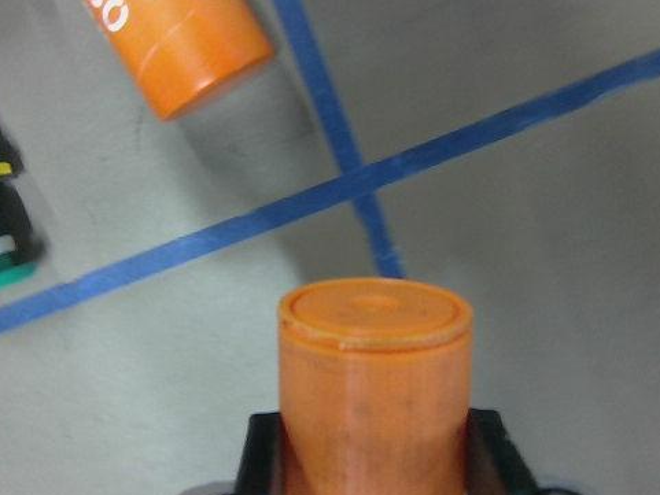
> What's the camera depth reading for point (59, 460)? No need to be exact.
11 inches
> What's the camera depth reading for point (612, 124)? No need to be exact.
10 inches
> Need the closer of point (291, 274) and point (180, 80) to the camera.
point (180, 80)
